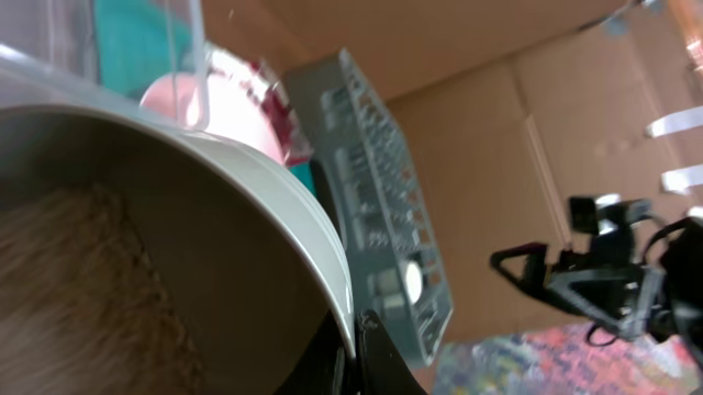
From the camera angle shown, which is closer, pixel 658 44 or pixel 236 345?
pixel 236 345

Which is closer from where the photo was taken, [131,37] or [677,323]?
[131,37]

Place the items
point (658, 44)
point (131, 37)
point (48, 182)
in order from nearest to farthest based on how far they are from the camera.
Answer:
point (48, 182) < point (131, 37) < point (658, 44)

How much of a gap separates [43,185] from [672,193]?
1254mm

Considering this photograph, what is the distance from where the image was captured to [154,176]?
4.62 inches

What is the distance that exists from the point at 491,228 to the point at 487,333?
11.91 inches

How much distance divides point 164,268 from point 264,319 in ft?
0.143

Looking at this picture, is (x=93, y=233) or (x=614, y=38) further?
(x=614, y=38)

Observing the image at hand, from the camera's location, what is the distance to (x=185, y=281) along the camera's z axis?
135 millimetres

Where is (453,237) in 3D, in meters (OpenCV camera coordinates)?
(0.304, 0.117, 1.081)

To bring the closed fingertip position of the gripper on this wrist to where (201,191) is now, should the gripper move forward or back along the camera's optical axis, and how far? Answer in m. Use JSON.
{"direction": "forward", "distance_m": 0.023}

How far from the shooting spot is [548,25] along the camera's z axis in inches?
37.14

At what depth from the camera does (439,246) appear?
1089mm

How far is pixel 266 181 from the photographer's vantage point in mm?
85

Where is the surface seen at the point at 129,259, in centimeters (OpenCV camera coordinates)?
(-8.2, 2.2, 12.9)

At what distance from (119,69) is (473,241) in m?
0.989

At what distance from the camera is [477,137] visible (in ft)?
3.614

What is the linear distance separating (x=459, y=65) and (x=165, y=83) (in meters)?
0.936

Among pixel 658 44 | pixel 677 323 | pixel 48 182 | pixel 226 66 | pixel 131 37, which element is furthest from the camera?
pixel 658 44

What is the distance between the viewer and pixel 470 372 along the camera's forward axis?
3.484 feet

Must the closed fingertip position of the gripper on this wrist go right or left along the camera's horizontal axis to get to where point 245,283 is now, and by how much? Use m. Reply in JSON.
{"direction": "left", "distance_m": 0.038}

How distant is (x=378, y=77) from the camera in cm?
96.4

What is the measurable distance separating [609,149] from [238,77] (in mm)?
1054

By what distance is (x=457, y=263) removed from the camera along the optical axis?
3.506 ft

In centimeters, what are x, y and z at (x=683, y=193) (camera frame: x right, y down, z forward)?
(87.1, -1.4, 92.9)

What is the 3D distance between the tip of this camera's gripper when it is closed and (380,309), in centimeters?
40.9

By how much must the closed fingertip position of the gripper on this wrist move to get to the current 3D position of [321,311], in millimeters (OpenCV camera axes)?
(-9, 3, 21)
